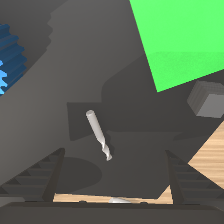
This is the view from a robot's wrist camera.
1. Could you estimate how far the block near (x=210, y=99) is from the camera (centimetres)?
8.6
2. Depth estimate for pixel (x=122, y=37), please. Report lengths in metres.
0.082
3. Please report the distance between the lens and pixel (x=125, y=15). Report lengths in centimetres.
7.6
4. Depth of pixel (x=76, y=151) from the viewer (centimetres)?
14.8
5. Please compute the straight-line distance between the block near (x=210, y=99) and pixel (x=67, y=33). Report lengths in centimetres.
9.0
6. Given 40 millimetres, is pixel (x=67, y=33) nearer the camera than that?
no
